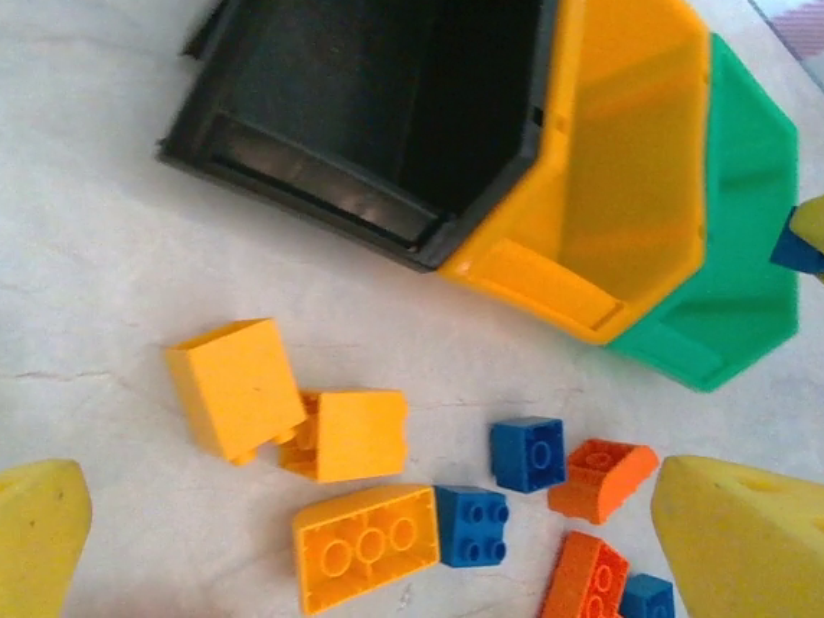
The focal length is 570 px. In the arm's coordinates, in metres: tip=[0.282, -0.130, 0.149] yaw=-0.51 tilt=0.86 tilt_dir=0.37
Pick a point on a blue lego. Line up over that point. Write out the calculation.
Blue lego: at (474, 513)
Spot straight below the gripper: (142, 427)
Gap right in the picture ≈ 0.141 m
Gap up in the picture ≈ -0.045 m
Picture right, in the arm's axes = (cos(yaw), sin(yaw)) = (cos(-0.51), sin(-0.51)) = (0.873, -0.488)
Picture up, in the arm's axes = (-sin(yaw), cos(yaw)) = (0.488, 0.873)
Move = gap right × picture right + gap up × picture up = 0.141 × (0.873, -0.488) + (-0.045) × (0.488, 0.873) = (0.101, -0.108) m
Goal = tip + move = (0.282, -0.130) + (0.101, -0.108) = (0.383, -0.238) m
Distance to move = √(0.101² + (-0.108)²) = 0.148 m
Already lined up (within 0.02 m)? 0.148 ≥ 0.02, so no
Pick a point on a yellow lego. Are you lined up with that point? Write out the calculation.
Yellow lego: at (359, 542)
Spot straight below the gripper: (142, 427)
Gap right in the picture ≈ 0.076 m
Gap up in the picture ≈ -0.046 m
Picture right, in the arm's axes = (cos(yaw), sin(yaw)) = (cos(-0.51), sin(-0.51)) = (0.873, -0.488)
Picture up, in the arm's axes = (-sin(yaw), cos(yaw)) = (0.488, 0.873)
Move = gap right × picture right + gap up × picture up = 0.076 × (0.873, -0.488) + (-0.046) × (0.488, 0.873) = (0.044, -0.077) m
Goal = tip + move = (0.282, -0.130) + (0.044, -0.077) = (0.326, -0.207) m
Distance to move = √(0.044² + (-0.077)²) = 0.089 m
Lined up (within 0.02 m)? 0.089 ≥ 0.02, so no
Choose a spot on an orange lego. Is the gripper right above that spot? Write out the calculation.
Orange lego: at (608, 470)
Spot straight below the gripper: (142, 427)
Gap right in the picture ≈ 0.238 m
Gap up in the picture ≈ -0.036 m
Picture right, in the arm's axes = (cos(yaw), sin(yaw)) = (cos(-0.51), sin(-0.51)) = (0.873, -0.488)
Picture up, in the arm's axes = (-sin(yaw), cos(yaw)) = (0.488, 0.873)
Move = gap right × picture right + gap up × picture up = 0.238 × (0.873, -0.488) + (-0.036) × (0.488, 0.873) = (0.190, -0.148) m
Goal = tip + move = (0.282, -0.130) + (0.190, -0.148) = (0.472, -0.278) m
Distance to move = √(0.190² + (-0.148)²) = 0.241 m
Lined up (within 0.02 m)? 0.241 ≥ 0.02, so no
